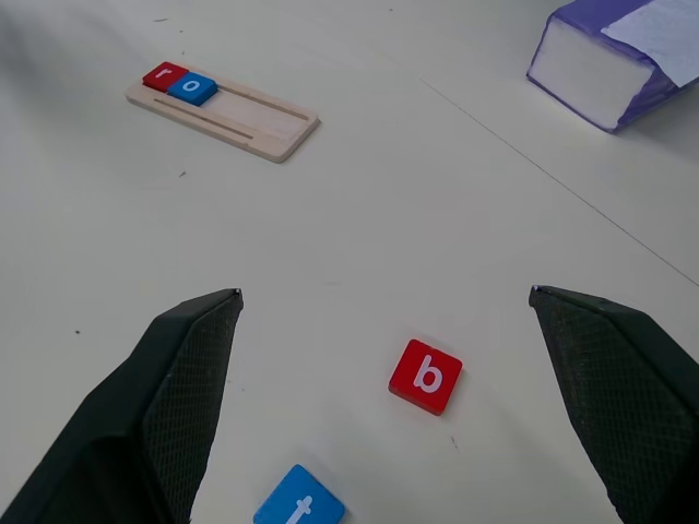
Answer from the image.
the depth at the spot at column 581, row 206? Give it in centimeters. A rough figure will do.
30 cm
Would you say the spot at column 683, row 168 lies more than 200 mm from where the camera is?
Yes
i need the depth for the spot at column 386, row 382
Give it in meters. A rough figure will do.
0.23 m
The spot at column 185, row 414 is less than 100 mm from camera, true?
Yes
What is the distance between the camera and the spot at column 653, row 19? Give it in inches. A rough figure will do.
13 in
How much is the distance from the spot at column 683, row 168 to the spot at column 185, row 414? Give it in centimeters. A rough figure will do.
39 cm
